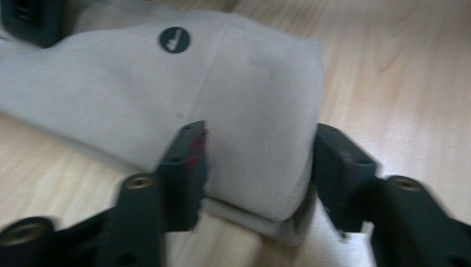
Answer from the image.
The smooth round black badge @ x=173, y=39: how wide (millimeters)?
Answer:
15
